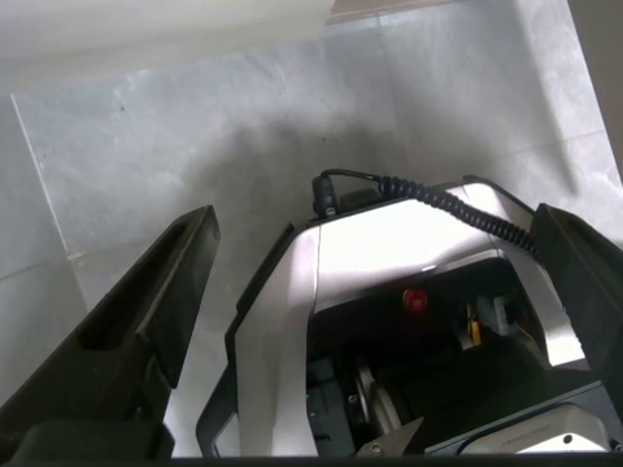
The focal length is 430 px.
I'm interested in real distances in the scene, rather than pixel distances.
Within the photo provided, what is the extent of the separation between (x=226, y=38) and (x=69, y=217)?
1.221 ft

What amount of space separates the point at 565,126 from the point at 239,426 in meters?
0.727

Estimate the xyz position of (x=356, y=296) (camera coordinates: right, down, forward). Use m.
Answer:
(0.052, 0.073, 0.485)

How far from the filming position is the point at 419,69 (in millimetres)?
668

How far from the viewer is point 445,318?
1.655 feet

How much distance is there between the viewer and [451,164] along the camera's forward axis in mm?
716

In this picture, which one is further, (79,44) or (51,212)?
(51,212)

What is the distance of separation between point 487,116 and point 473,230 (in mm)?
316

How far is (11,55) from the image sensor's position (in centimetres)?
37.3

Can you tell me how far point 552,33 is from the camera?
2.230 feet

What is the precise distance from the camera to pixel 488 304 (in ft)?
1.694

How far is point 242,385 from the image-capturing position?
49.7cm

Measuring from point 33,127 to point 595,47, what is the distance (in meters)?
0.808

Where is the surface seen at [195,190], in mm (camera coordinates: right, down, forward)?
(-177, -67, 667)

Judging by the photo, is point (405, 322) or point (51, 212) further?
point (51, 212)

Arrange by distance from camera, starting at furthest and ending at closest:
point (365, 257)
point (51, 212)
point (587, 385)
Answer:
point (51, 212) > point (365, 257) > point (587, 385)

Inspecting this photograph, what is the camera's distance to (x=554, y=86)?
705 millimetres

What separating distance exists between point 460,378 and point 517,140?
49.9cm

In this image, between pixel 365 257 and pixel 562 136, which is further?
pixel 562 136

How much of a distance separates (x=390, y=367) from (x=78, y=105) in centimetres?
55.7

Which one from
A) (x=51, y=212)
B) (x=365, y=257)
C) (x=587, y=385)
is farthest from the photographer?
(x=51, y=212)

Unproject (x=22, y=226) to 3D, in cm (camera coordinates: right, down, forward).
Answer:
(-36.9, -0.9, 56.9)

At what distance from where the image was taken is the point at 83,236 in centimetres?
65.4
